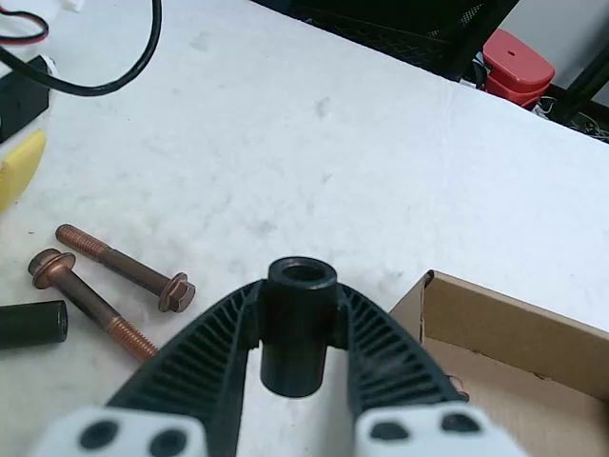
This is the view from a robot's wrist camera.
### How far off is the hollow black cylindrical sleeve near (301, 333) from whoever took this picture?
121 millimeters.

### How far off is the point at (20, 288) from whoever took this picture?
202 millimeters.

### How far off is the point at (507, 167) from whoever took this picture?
403 millimeters.

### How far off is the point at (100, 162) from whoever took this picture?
262 millimeters.

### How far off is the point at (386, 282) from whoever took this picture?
272 millimeters.

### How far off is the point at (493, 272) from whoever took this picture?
307 millimeters.

